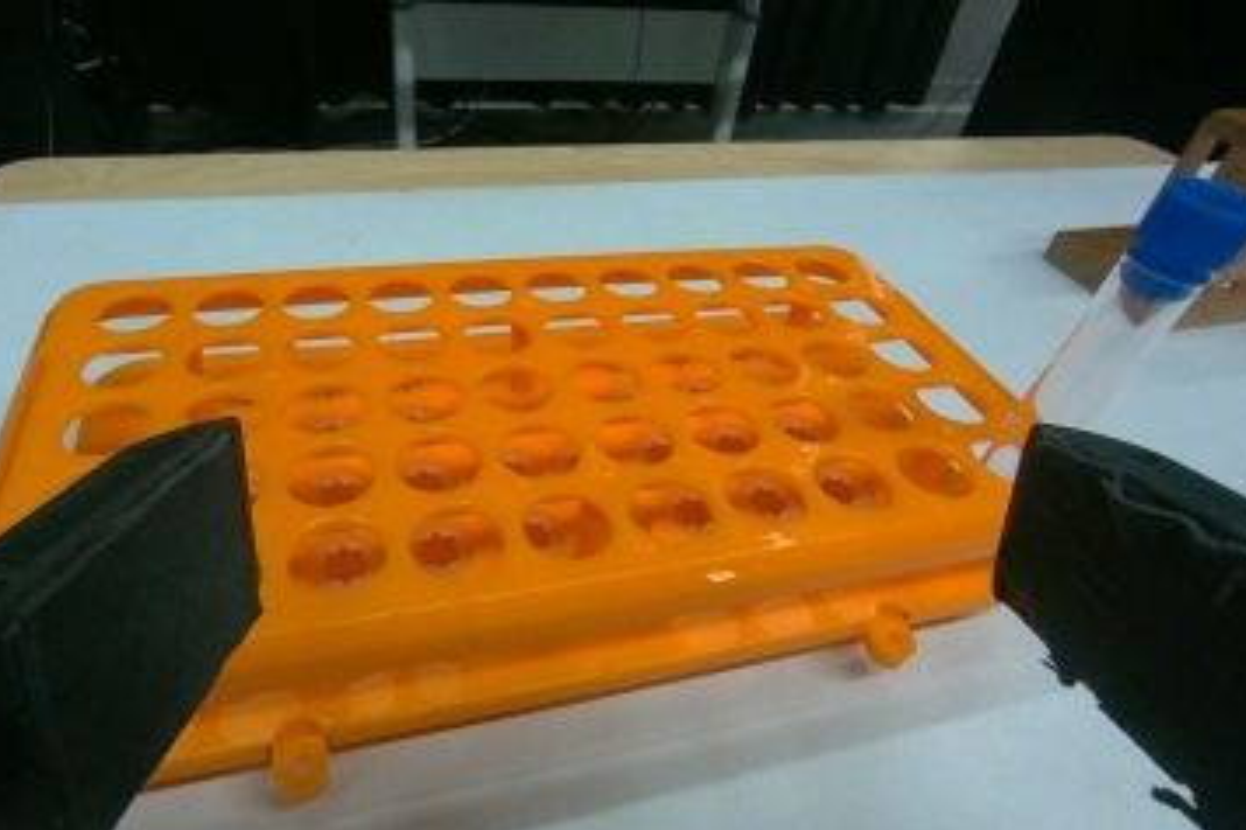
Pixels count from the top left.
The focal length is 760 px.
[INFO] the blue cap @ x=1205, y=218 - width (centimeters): 1.6
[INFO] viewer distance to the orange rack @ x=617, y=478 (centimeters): 16.5
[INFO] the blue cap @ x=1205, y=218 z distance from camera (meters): 0.135
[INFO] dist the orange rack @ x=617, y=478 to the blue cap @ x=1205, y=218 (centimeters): 11.7
